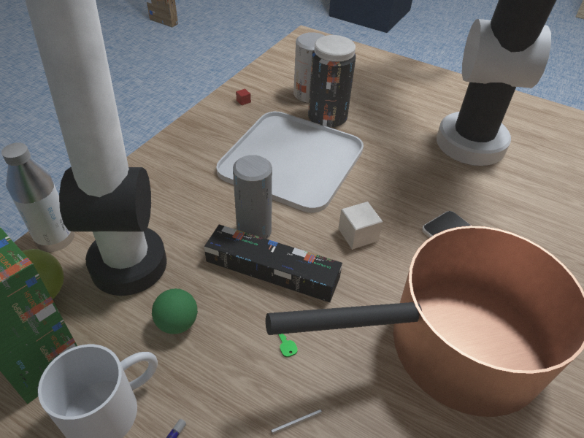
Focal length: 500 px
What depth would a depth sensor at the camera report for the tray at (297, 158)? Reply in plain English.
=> It's roughly 89.0 centimeters from the lens.
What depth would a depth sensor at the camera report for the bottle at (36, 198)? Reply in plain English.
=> It's roughly 65.7 centimeters from the lens.
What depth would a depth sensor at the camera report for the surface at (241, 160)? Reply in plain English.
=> It's roughly 68.0 centimeters from the lens.
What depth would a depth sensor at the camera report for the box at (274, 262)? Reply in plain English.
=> It's roughly 68.5 centimeters from the lens.
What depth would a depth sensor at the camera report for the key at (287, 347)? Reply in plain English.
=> It's roughly 63.3 centimeters from the lens.
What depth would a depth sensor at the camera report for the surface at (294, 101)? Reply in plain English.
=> It's roughly 101.9 centimeters from the lens.
